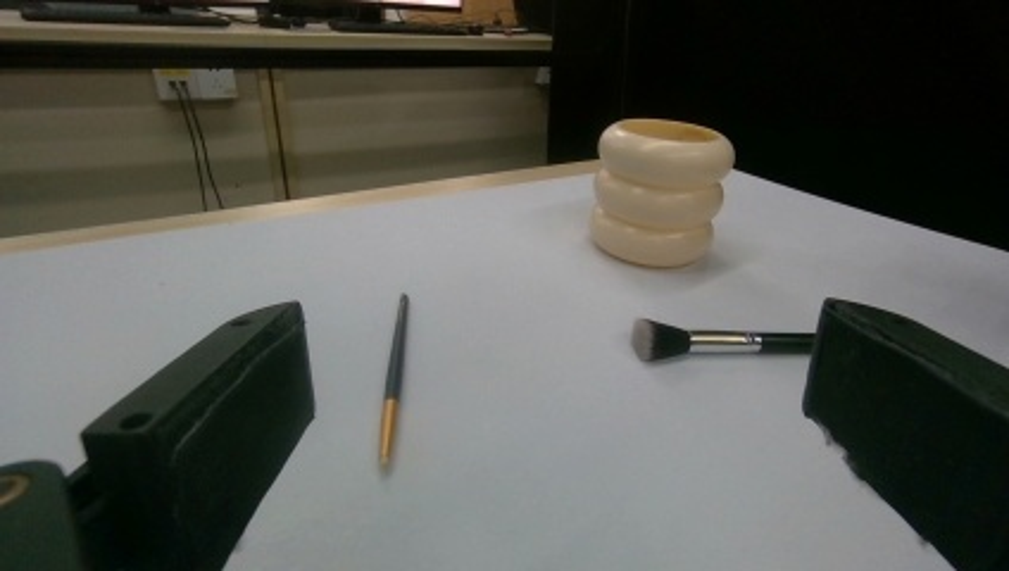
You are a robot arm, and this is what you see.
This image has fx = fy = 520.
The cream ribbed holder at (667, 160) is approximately 10 cm in width.
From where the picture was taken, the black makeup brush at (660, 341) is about 29 cm away.
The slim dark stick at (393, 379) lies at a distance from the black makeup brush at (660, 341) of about 15 cm.
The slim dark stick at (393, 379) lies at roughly 26 cm from the camera.
